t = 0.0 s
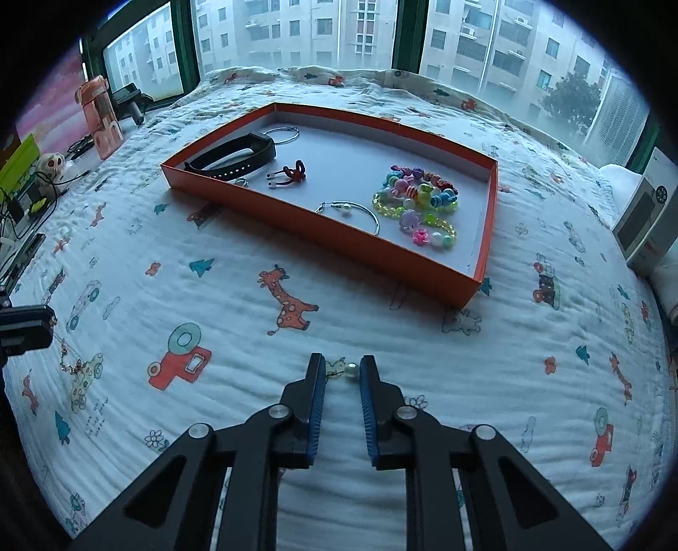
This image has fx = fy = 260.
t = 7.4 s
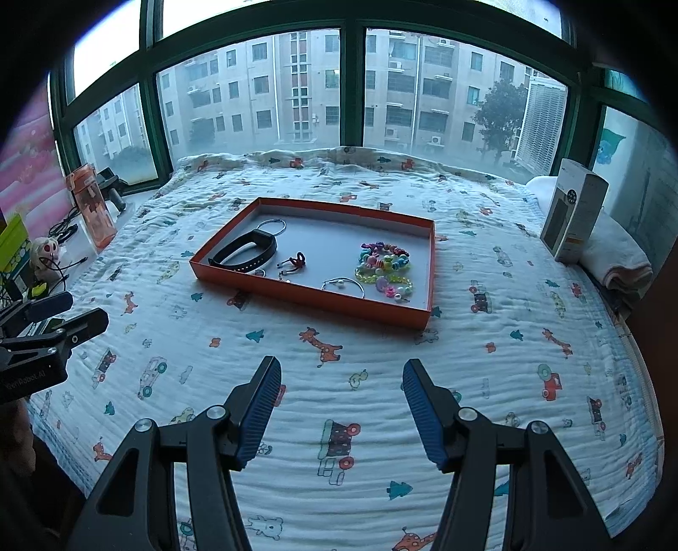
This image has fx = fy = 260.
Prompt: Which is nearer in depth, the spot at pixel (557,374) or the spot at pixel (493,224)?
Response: spot at pixel (557,374)

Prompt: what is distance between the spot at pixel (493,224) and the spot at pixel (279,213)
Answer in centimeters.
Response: 39.6

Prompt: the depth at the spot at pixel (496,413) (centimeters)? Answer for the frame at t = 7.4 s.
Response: 18.8

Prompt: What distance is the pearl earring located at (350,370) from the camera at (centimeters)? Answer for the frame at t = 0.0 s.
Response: 12.9

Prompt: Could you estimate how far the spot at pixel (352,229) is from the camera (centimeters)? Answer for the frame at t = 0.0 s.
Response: 14.2

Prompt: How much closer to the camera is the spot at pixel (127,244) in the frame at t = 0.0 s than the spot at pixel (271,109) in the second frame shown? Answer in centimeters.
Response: 36.5

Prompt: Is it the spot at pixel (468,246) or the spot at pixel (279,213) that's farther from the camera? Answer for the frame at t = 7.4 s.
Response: spot at pixel (279,213)

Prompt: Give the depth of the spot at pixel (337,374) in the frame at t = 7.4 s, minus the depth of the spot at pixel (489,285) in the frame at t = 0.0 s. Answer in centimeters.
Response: 6.7

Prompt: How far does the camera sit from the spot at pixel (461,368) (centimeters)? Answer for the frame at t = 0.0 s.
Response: 12.9

